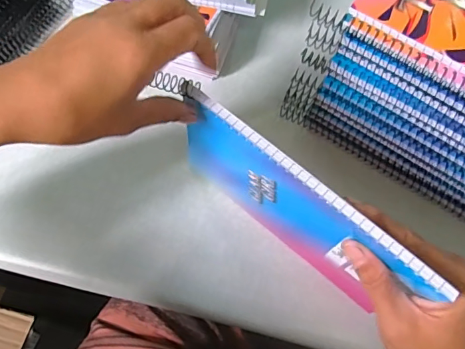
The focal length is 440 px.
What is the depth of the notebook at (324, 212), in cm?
32.2
